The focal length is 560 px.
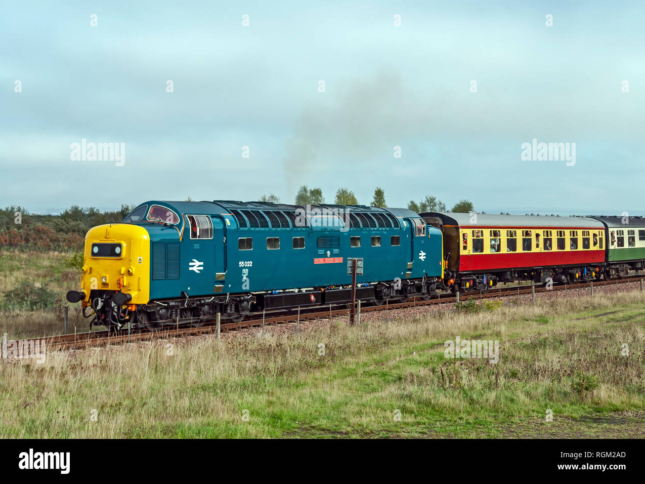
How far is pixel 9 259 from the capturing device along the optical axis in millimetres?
44987

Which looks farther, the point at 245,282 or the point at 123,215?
the point at 123,215

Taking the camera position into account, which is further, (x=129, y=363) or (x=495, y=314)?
(x=495, y=314)

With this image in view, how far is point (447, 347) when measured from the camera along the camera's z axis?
16689mm

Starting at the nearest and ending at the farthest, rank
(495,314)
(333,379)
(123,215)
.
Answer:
(333,379) → (495,314) → (123,215)

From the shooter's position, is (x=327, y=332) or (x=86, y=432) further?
(x=327, y=332)

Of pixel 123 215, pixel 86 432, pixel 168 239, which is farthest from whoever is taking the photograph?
pixel 123 215

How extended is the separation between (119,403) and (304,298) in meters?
13.6

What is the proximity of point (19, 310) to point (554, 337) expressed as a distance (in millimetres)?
22931

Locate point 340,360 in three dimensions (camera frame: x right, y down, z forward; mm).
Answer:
(467, 3135, 14930)

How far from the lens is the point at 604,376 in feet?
41.0

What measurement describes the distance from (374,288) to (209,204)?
32.1 feet

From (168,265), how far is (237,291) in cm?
319

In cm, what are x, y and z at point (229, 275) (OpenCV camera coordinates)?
(-334, 121, 2037)

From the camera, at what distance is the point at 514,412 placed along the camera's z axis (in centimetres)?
1037

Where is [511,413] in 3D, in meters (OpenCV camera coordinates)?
(3.46, 3.15, 10.38)

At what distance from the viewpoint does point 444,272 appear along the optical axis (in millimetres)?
30550

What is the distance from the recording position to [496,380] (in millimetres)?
12267

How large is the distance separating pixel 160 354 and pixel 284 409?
5.59 metres

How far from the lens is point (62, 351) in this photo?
1479 cm

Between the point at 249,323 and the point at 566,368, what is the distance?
11.1m

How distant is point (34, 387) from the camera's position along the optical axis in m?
11.5
